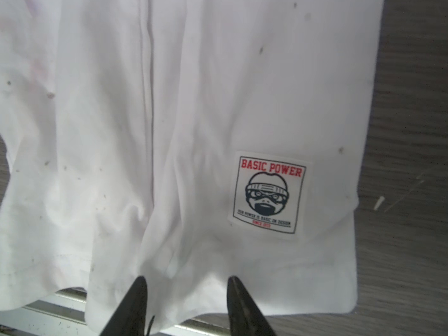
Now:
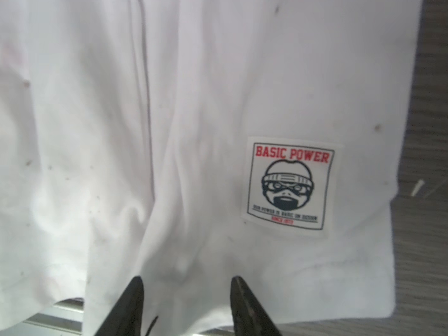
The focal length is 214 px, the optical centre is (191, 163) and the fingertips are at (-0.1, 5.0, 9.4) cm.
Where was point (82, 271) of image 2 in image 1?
[85, 262]
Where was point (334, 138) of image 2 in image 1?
[306, 157]
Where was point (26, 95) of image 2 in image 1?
[50, 106]
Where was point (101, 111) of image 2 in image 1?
[112, 123]
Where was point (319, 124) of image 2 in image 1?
[295, 143]
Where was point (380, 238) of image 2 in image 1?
[344, 244]
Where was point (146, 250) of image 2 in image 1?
[147, 244]
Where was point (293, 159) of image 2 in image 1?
[272, 172]
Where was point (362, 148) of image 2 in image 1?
[332, 167]
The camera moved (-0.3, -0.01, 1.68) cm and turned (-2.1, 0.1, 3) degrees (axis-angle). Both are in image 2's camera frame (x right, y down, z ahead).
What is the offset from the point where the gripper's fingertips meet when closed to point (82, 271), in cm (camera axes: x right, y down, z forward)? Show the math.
Same point in image 1: (85, 262)
Lens distortion: small
Without the rotation = (85, 262) rotated by (2.1, -0.1, -3) degrees = (91, 258)
Disparity in y = 258 − 271 = -13 px
Pixels from centre = 258 − 163 = 95 px
Depth = (focal length × move down − pixels from centre × move ahead) ÷ disparity = (214 × (-0.01) − 95 × 1.68) ÷ (-13) = (-2.14 − 159.6) ÷ (-13) = -161.74 ÷ (-13) = 12.4 cm
Right of the camera ≈ -6.3 cm
Down from the camera ≈ 5.9 cm
Offset = (right, down, depth) − fingertips = (-6.3, 5.9, 12.4) − (-0.1, 5.0, 9.4) = (-6.2, 0.9, 3.0) cm
Between the fingers? no
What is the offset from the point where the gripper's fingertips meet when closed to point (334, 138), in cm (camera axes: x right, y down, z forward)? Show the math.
Same point in image 1: (306, 157)
Lens distortion: small
Without the rotation = (306, 157) rotated by (2.1, -0.1, -3) degrees = (305, 143)
Disparity in x = 305 − 334 = -29 px
Pixels from centre = 305 − 191 = 114 px
Depth = (focal length × move right − pixels from centre × move ahead) ÷ disparity = (214 × (-0.3) − 114 × 1.68) ÷ (-29) = (-64.2 − 191.52) ÷ (-29) = -255.72 ÷ (-29) = 8.8 cm
Right of the camera = (x − centre x) × depth ÷ focal length = (334 − 191) × 8.8 ÷ 214 = 5.9 cm
Down from the camera = (y − centre y) × depth ÷ focal length = (138 − 163) × 8.8 ÷ 214 = -1.0 cm
Offset = (right, down, depth) − fingertips = (5.9, -1.0, 8.8) − (-0.1, 5.0, 9.4) = (6.0, -6.0, -0.6) cm
Between the fingers? no
